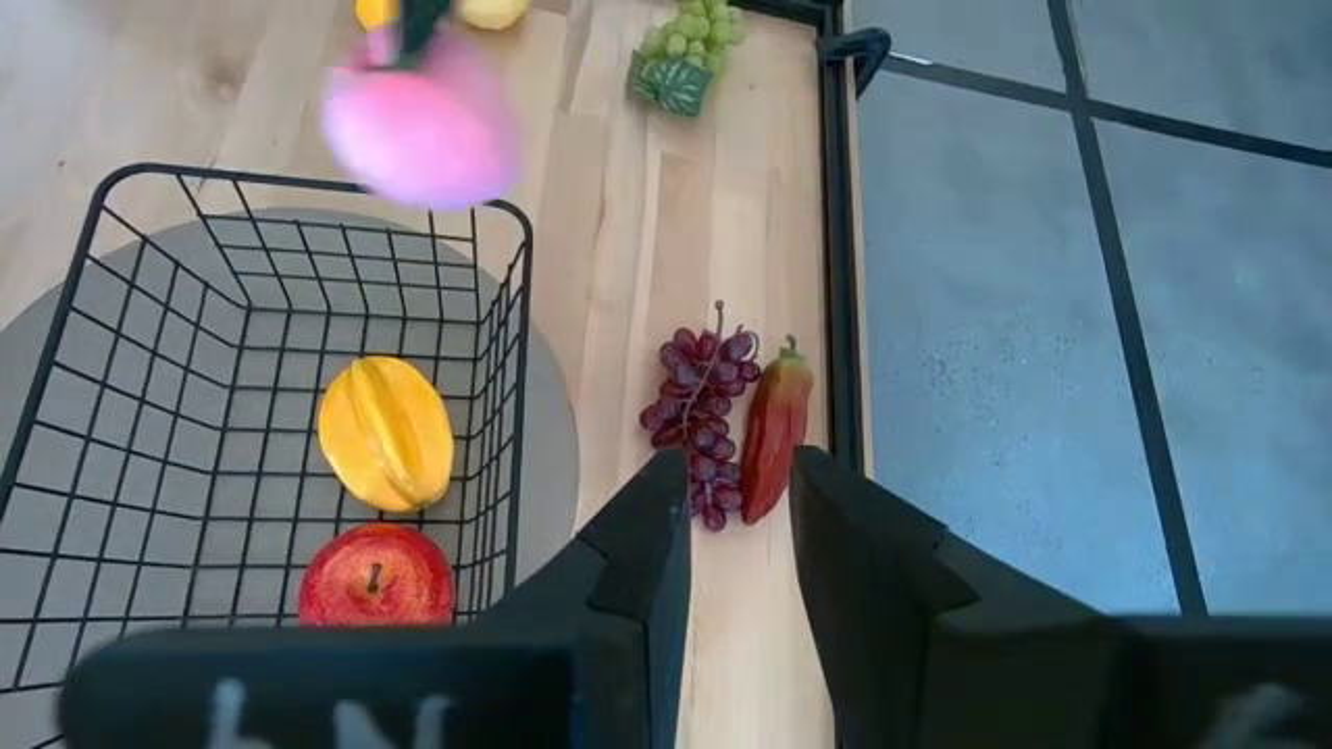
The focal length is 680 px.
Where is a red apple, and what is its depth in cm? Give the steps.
Pixel: (377, 583)
Edge pixels: (304, 574), (452, 574)
Size in the image = 452 - 304 = 148 px
Physical size ≈ 7.6 cm
Depth = focal length · physical size / size in the image = 680 · 7.6 / 148 = 34.9 cm
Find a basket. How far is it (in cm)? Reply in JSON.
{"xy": [177, 502], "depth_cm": 41.2}
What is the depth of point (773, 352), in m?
0.542
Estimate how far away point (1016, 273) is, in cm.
169.7
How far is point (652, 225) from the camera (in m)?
0.557
